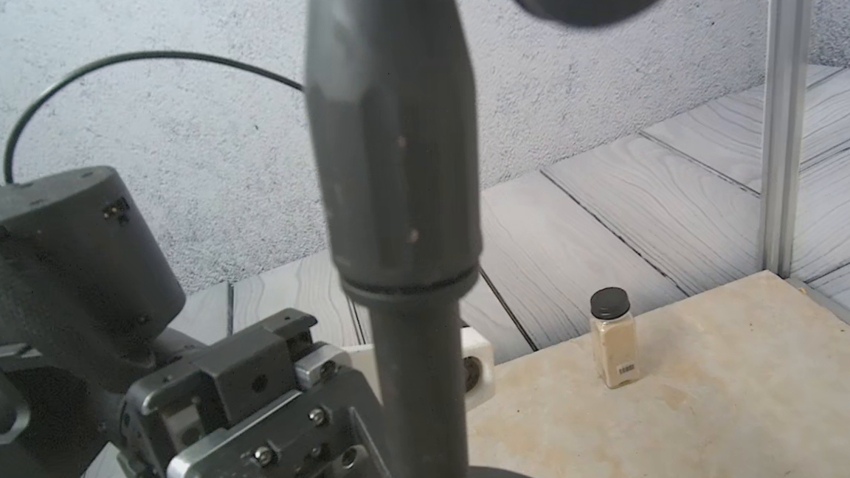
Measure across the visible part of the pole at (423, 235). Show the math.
True size ≈ 2.4 cm
Edge pixels: (329, 242), (480, 231)
Size in the image = √((480 − 329)² + (242 − 231)²) = 151 px
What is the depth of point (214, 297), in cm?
57.2
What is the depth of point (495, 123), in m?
0.55
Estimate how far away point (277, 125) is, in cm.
50.2
